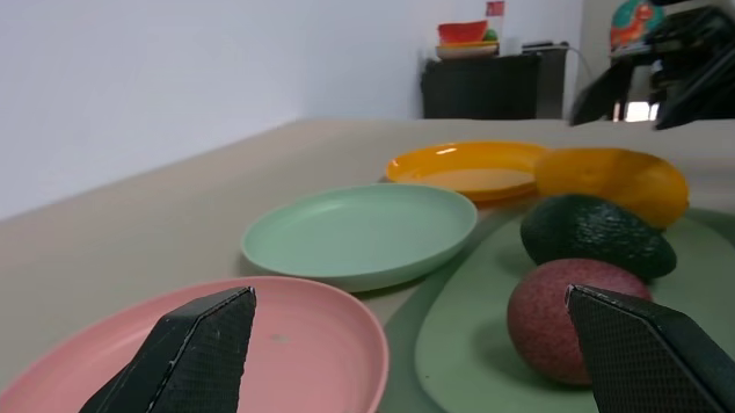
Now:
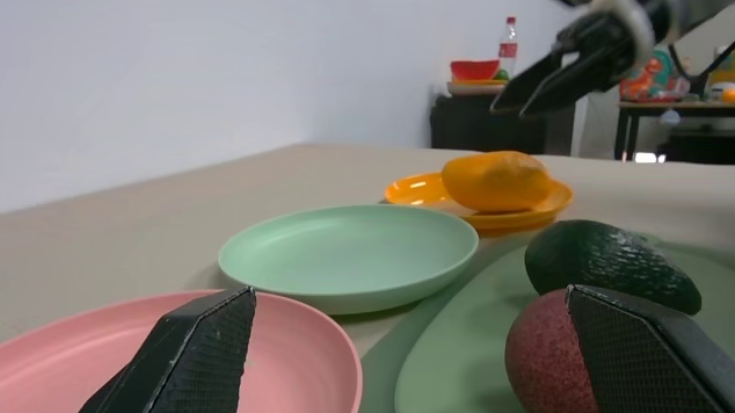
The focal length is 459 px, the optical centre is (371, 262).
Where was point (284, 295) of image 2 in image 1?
[307, 278]
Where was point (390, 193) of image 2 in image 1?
[390, 170]
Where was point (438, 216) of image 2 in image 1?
[439, 192]
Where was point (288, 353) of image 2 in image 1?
[318, 329]
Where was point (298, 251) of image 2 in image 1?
[311, 234]
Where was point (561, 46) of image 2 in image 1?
moved
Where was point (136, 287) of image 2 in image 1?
[168, 278]
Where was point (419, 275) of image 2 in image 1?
[425, 250]
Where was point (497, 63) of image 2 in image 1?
[485, 23]
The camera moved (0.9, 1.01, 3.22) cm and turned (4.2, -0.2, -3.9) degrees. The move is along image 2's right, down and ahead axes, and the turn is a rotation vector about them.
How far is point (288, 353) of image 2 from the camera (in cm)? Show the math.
In image 1: (318, 329)
Lens distortion: small
Corrected for the turn = (318, 329) rotated by (-4.2, 0.2, 3.9) degrees = (313, 360)
Shift in x = 313 - 288 = 25 px
Pixels from centre = 313 - 371 = -58 px
Depth = (focal length * move right - pixels from centre * move ahead) / shift = (459 * 0.9 - (-58) * 3.22) / 25 = (413.1 - (-186.76)) / 25 = 599.86 / 25 = 24.0 cm
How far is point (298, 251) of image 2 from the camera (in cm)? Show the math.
In image 1: (311, 234)
Lens distortion: small
Corrected for the turn = (311, 234) rotated by (-4.2, 0.2, 3.9) degrees = (314, 264)
Shift in x = 314 - 298 = 16 px
Pixels from centre = 314 - 371 = -57 px
Depth = (focal length * move right - pixels from centre * move ahead) / shift = (459 * 0.9 - (-57) * 3.22) / 16 = (413.1 - (-183.54)) / 16 = 596.64 / 16 = 37.3 cm
